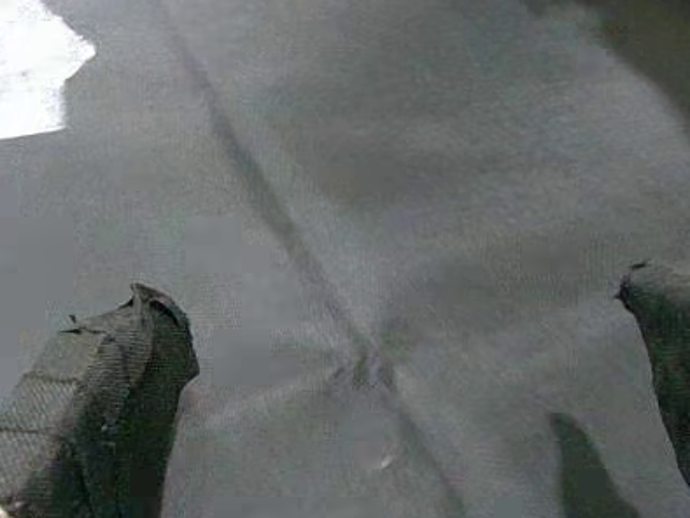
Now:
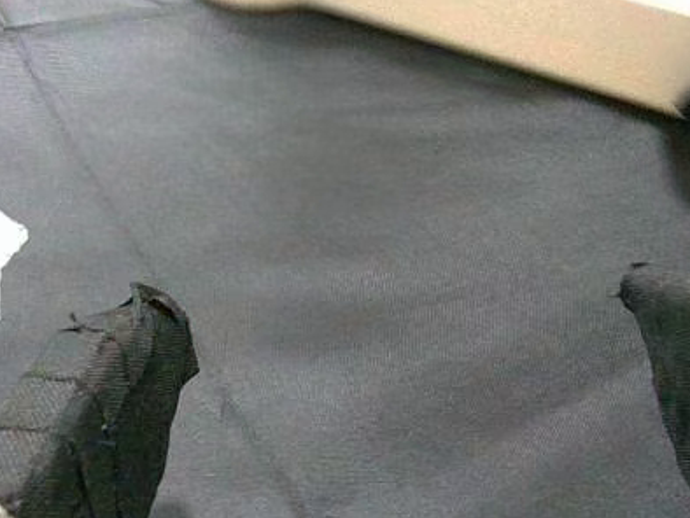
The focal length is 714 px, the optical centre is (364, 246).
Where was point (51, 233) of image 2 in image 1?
[117, 51]
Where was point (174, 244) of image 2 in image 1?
[240, 78]
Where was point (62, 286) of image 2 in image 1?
[125, 104]
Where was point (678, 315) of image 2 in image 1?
on the gripper
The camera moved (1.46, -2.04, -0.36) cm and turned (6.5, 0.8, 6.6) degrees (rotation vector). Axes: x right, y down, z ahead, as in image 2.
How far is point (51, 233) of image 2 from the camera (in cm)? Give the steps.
In image 1: (117, 51)
Lens distortion: small
Corrected for the turn = (117, 51) rotated by (-6.5, -0.8, -6.6) degrees = (95, 164)
Disparity in y = 164 - 233 = -69 px
Pixels from centre = 164 - 246 = -82 px
Depth = (focal length * move down - pixels from centre * move ahead) / disparity = (714 * (-2.04) - (-82) * (-0.36)) / (-69) = (-1456.56 - 29.52) / (-69) = -1486.08 / (-69) = 21.5 cm
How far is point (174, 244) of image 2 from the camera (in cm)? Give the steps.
In image 1: (240, 78)
Lens distortion: small
Corrected for the turn = (240, 78) rotated by (-6.5, -0.8, -6.6) degrees = (219, 177)
Disparity in y = 177 - 244 = -67 px
Pixels from centre = 177 - 246 = -69 px
Depth = (focal length * move down - pixels from centre * move ahead) / disparity = (714 * (-2.04) - (-69) * (-0.36)) / (-67) = (-1456.56 - 24.84) / (-67) = -1481.4 / (-67) = 22.1 cm
